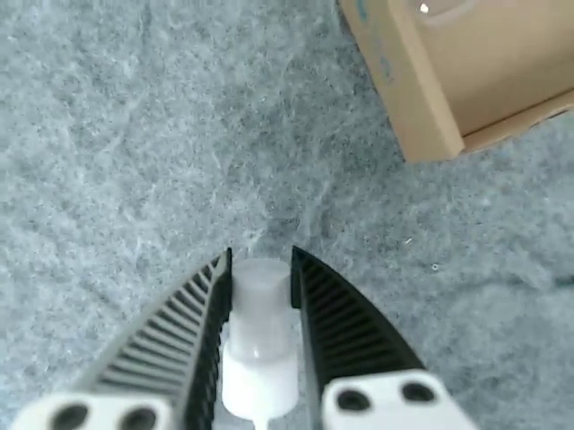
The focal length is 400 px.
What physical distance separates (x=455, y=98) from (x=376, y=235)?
0.064m

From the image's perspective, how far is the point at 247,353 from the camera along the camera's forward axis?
129 mm

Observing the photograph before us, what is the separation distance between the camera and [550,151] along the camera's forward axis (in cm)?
16.5

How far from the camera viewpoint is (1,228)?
0.593 feet

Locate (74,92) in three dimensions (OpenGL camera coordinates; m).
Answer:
(-0.090, 0.054, -0.173)

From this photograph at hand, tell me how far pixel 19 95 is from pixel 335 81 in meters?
0.136

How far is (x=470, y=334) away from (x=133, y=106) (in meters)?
0.174

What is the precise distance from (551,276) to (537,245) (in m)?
0.014

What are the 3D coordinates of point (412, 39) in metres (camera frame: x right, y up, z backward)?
(0.038, 0.055, -0.123)

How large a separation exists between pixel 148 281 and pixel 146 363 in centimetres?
9.7

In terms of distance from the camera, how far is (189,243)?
177mm

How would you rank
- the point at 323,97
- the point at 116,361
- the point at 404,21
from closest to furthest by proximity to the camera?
1. the point at 116,361
2. the point at 404,21
3. the point at 323,97

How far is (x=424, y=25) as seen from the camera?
16.0 cm

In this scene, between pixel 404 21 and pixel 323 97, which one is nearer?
pixel 404 21

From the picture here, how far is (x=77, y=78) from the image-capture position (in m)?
0.172

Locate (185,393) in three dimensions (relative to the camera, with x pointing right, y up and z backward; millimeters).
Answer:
(-20, -34, -80)

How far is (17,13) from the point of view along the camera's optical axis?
0.562ft

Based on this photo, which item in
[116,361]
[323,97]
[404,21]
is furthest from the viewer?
[323,97]

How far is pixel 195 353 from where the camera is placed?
0.091 metres

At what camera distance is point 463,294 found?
173 millimetres

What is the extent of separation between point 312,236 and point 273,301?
2.02 inches

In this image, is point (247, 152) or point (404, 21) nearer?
point (404, 21)

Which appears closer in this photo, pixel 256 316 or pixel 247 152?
pixel 256 316
